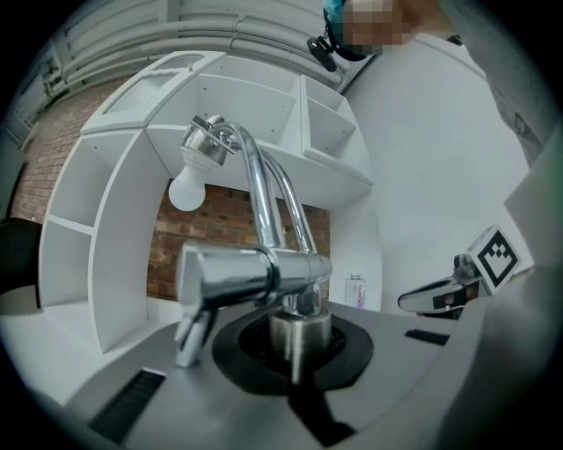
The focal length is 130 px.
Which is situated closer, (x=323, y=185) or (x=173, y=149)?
(x=173, y=149)

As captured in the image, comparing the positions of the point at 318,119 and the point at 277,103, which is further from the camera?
the point at 318,119

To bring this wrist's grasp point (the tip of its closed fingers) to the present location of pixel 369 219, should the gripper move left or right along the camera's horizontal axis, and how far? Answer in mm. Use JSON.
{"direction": "right", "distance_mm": 288}

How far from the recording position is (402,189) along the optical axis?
545mm

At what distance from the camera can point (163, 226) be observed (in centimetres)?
40.5

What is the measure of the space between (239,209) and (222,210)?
71mm

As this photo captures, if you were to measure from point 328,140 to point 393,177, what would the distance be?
425 millimetres

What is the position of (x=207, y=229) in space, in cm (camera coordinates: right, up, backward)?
(-28.8, -1.4, -46.7)

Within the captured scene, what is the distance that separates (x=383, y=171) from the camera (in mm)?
656

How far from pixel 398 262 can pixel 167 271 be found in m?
1.01

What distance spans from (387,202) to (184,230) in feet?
3.24

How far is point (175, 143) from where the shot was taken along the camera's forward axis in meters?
0.25

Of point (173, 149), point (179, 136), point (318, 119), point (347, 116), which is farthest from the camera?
point (347, 116)

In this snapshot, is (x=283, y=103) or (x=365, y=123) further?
(x=365, y=123)

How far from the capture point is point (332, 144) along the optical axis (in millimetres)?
581

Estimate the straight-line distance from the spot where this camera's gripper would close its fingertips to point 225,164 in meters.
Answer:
0.37

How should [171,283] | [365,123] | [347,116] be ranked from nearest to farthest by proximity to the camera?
1. [171,283]
2. [347,116]
3. [365,123]

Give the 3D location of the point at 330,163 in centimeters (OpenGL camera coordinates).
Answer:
(12.9, 17.2, -33.0)

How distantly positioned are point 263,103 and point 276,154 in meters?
0.33

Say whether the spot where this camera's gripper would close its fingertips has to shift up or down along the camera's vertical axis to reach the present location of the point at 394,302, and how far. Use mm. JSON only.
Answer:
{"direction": "down", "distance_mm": 330}

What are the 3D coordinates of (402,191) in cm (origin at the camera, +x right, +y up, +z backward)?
(62.6, 18.4, -54.5)

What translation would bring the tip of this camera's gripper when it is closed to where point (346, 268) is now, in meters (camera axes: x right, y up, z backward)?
(0.236, -0.110, -0.362)

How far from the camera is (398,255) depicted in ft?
1.76

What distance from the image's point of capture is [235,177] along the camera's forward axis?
401mm

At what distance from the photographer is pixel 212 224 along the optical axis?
1.569ft

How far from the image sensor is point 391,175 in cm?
60.8

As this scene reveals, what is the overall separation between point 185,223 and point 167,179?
0.569 feet
